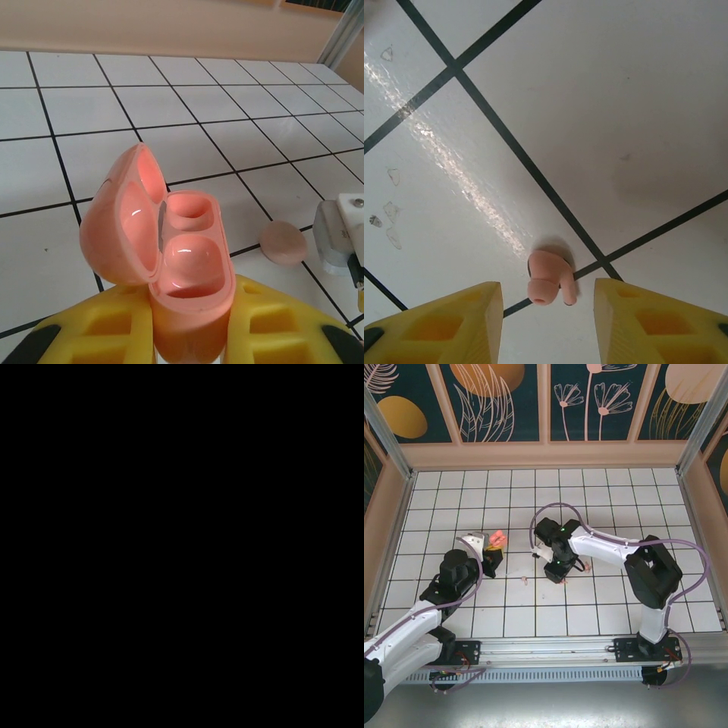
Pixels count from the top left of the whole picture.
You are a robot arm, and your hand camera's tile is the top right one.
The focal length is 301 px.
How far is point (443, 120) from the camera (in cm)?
11.5
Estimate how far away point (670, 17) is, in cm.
9.7
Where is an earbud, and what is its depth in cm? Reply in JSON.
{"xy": [547, 277], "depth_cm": 12.5}
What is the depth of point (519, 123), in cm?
11.3
